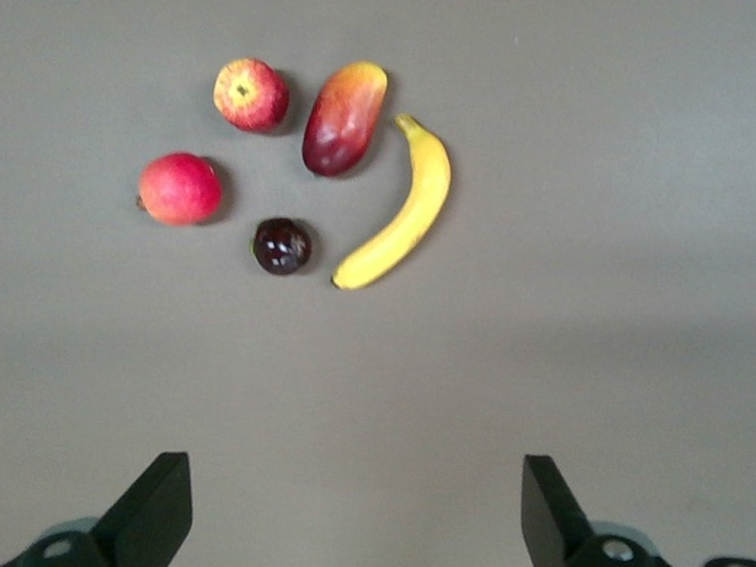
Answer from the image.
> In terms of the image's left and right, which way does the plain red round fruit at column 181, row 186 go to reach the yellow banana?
Right.
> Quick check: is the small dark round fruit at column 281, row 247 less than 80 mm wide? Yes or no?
Yes.
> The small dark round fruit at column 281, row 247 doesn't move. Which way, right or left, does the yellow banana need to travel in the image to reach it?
Left.
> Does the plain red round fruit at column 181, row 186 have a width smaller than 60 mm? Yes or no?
No.
